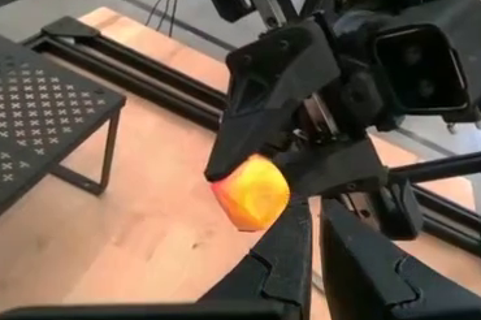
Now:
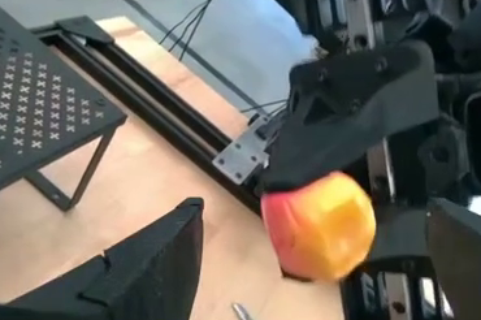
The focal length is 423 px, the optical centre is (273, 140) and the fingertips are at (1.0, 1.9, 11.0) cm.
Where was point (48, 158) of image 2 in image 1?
[66, 150]
